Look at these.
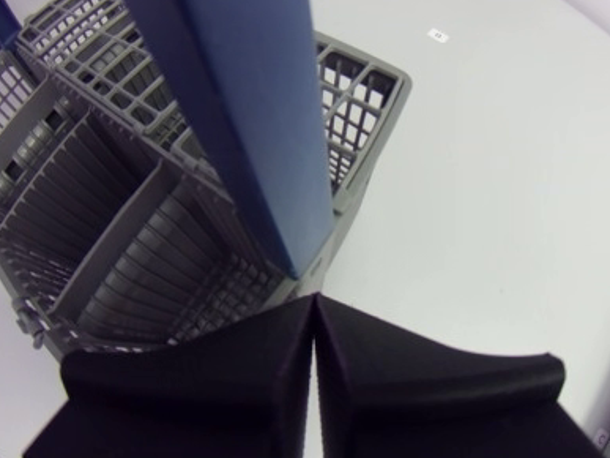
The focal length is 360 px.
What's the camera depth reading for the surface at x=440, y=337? Approximately 20.0 centimetres
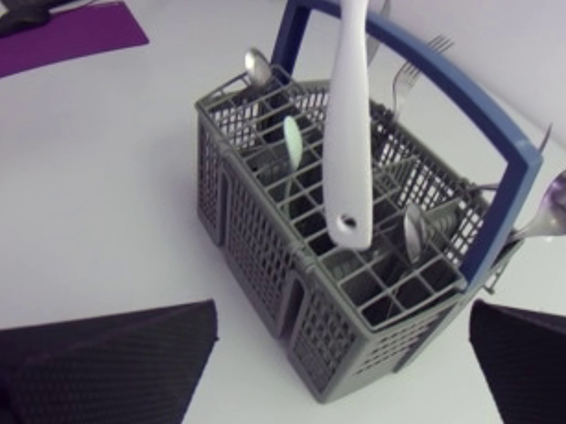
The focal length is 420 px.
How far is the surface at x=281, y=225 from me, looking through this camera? Approximately 23.0 centimetres
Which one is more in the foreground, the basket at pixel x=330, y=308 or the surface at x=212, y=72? The basket at pixel x=330, y=308
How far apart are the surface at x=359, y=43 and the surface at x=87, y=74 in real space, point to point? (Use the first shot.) Approximately 22.7 centimetres
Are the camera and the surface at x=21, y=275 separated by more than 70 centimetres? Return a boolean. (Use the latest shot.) False
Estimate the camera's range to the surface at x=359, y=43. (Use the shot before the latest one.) Approximately 28.1 centimetres
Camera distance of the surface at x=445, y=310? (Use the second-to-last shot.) Approximately 20.5 centimetres
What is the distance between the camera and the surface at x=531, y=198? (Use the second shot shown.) Approximately 49.2 centimetres
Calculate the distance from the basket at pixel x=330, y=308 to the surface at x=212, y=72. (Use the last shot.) Approximately 46.5 centimetres
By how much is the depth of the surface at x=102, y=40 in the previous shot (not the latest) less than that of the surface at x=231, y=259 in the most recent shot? 18.9 centimetres
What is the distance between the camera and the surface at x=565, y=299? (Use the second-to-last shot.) Approximately 20.2 centimetres
